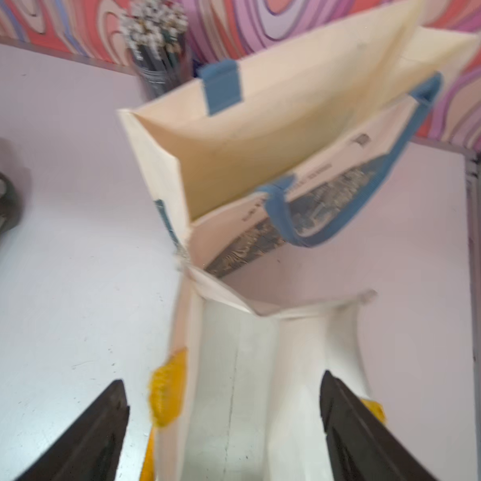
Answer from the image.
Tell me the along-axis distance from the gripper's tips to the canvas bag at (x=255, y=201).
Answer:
Around 13.8cm forward.
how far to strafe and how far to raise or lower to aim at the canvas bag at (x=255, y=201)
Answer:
The move is 1.9cm right and 2.0cm up.
